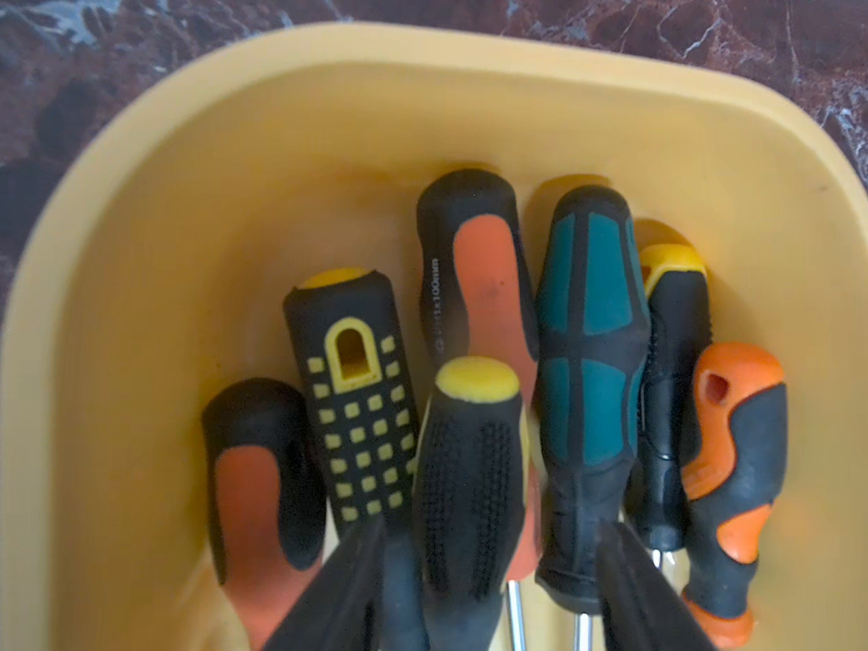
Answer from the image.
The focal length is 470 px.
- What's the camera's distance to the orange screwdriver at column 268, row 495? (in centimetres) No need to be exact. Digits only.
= 10
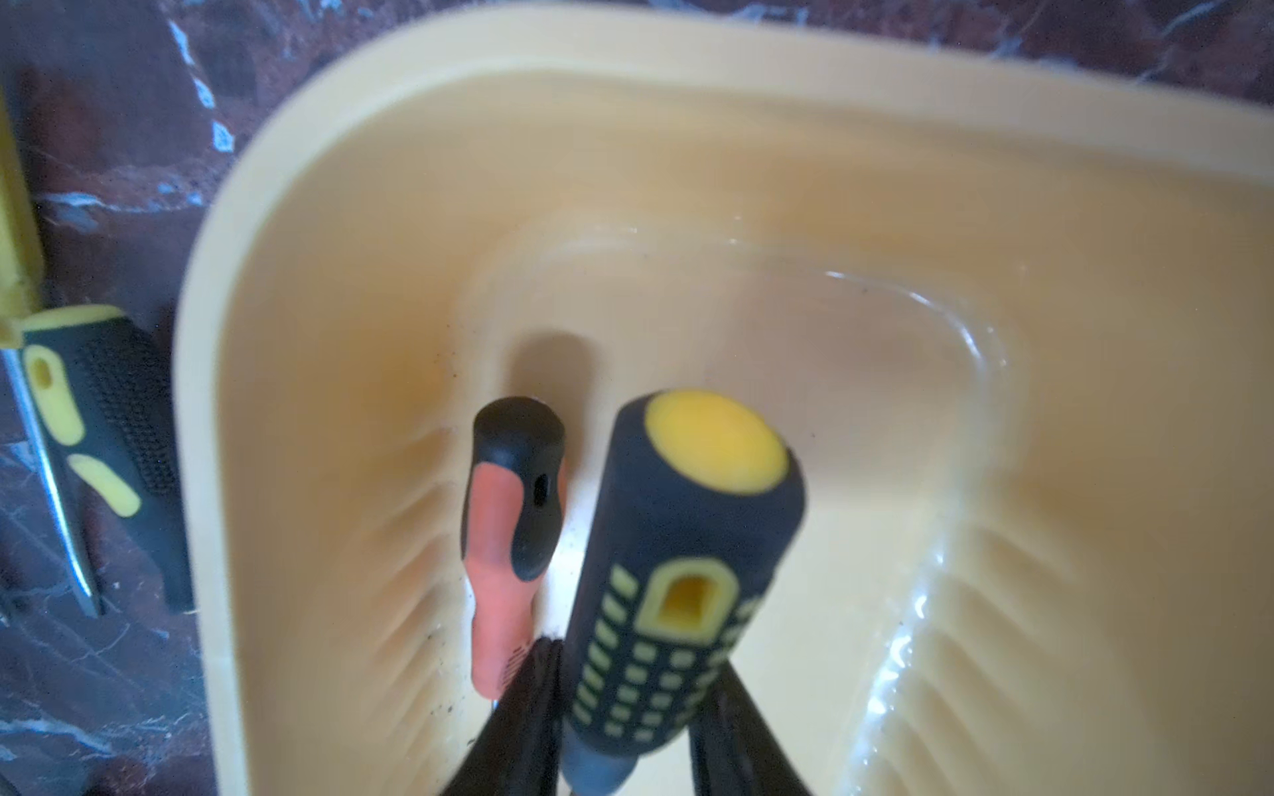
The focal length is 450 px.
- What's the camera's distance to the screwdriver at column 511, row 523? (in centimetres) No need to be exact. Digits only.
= 10
